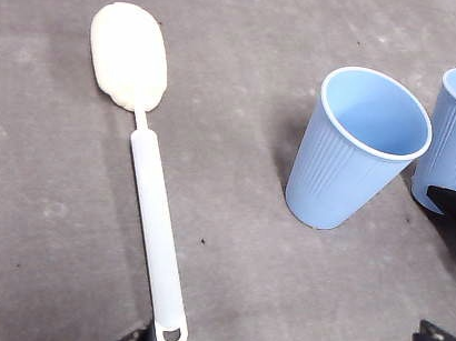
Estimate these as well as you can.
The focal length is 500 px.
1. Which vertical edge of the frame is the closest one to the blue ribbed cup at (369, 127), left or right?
right
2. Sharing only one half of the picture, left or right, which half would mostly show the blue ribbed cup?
right
